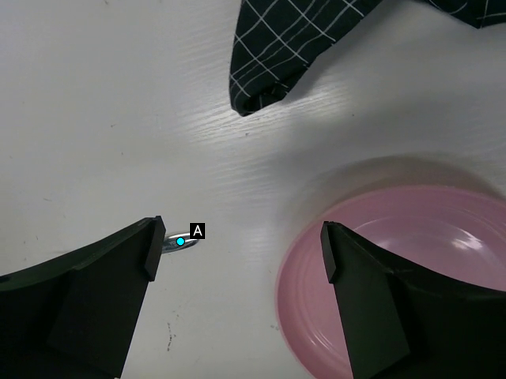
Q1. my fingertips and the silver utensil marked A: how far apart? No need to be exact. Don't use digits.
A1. six inches

